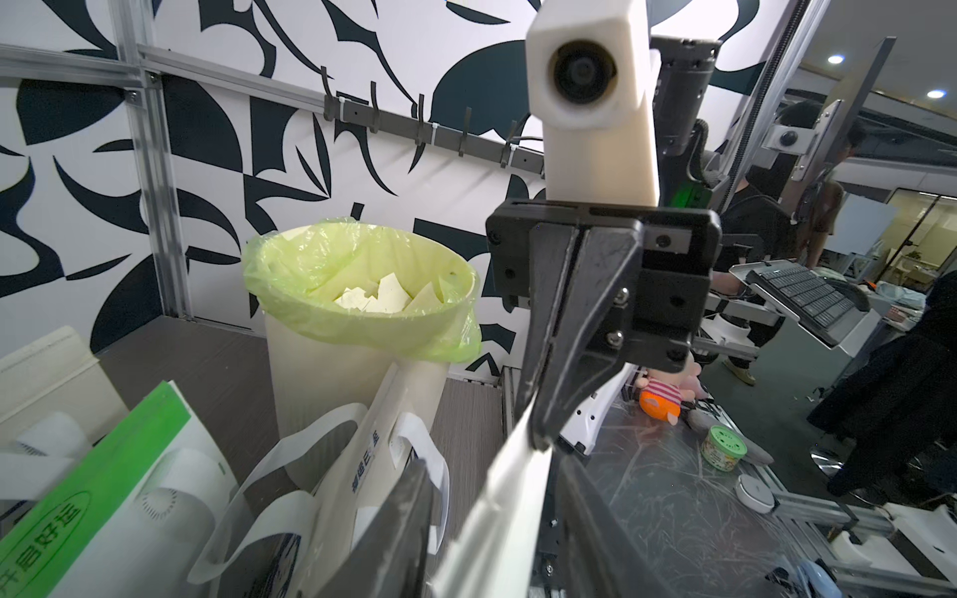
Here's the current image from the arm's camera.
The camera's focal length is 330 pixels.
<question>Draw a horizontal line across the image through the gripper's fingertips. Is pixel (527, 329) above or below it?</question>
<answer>above</answer>
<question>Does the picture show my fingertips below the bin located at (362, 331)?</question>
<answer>yes</answer>
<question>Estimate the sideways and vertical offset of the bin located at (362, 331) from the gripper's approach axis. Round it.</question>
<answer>12cm left; 10cm down</answer>
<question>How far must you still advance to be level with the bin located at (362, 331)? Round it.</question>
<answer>22cm</answer>
